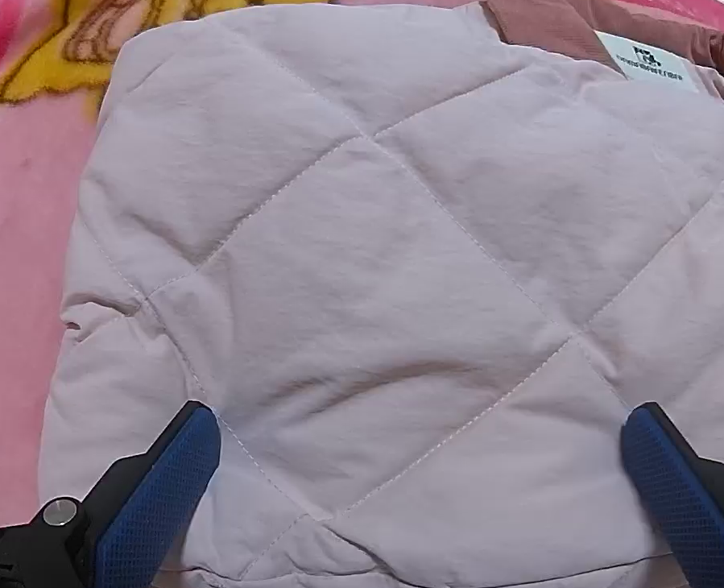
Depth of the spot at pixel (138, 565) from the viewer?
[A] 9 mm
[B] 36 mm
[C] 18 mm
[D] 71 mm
D
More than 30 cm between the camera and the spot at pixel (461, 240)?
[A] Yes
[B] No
B
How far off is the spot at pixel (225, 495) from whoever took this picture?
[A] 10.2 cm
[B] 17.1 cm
A
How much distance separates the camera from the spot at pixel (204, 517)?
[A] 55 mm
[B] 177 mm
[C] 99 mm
C
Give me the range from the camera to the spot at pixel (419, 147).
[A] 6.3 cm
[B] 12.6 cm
B
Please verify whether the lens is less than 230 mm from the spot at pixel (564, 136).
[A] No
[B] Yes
B
